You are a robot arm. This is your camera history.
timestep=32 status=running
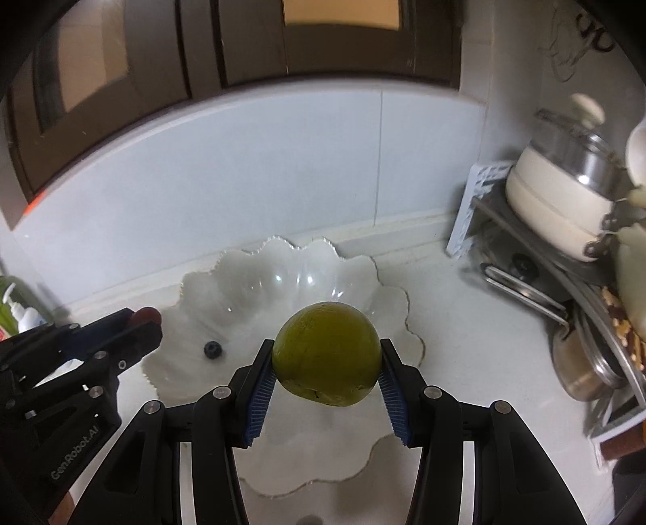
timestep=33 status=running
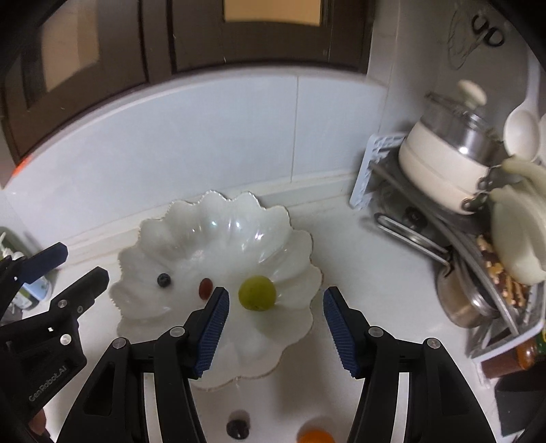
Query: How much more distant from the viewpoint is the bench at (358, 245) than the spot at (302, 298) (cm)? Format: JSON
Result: {"value_cm": 11.3}
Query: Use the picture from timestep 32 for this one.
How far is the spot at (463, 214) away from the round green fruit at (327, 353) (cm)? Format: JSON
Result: {"value_cm": 30.5}
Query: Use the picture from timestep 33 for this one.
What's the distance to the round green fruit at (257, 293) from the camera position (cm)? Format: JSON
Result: {"value_cm": 24.6}
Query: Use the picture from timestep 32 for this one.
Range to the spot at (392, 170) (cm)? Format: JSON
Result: {"value_cm": 30.2}
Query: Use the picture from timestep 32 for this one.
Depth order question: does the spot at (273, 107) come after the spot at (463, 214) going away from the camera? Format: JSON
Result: {"value": false}
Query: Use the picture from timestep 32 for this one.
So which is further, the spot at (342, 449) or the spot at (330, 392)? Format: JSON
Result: {"value": "spot at (342, 449)"}
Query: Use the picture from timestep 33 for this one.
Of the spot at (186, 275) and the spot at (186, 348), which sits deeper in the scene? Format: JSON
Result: {"value": "spot at (186, 275)"}
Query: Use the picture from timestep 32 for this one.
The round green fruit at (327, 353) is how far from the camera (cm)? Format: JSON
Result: {"value_cm": 9.0}
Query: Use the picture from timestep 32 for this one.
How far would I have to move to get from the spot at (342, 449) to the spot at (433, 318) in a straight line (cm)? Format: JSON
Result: {"value_cm": 20.4}
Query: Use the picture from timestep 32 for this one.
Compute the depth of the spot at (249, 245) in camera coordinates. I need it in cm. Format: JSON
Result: {"value_cm": 32.5}
